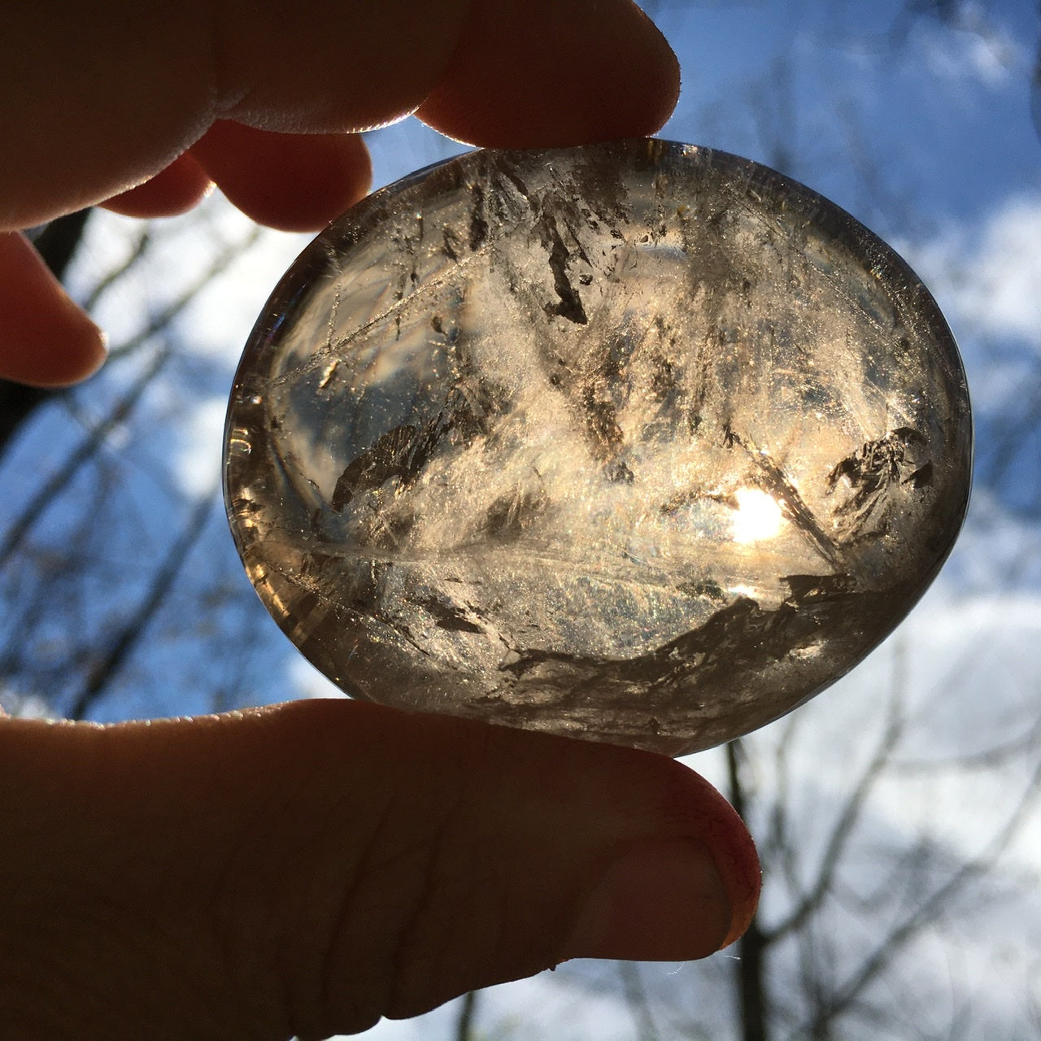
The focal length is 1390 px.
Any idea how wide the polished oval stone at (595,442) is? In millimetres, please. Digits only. 48
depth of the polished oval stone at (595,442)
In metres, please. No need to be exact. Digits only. 0.11
